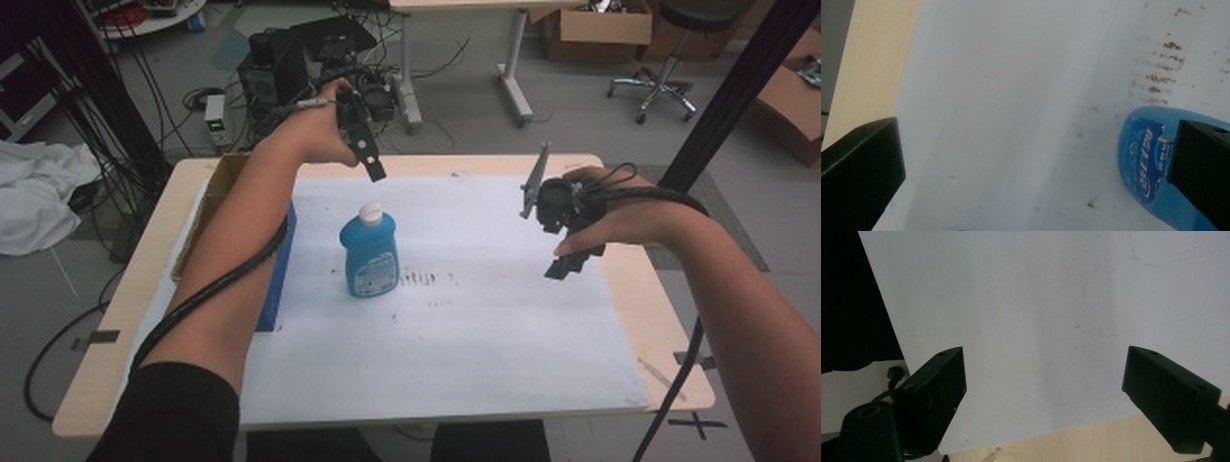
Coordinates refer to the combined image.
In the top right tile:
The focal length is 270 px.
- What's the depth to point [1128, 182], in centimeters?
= 25.8
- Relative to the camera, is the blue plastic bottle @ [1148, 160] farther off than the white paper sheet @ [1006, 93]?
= nope
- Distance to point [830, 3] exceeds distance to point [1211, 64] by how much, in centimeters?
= 71.6
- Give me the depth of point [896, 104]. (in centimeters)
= 30.3
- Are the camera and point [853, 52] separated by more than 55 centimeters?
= nope
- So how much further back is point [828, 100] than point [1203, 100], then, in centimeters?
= 74.4
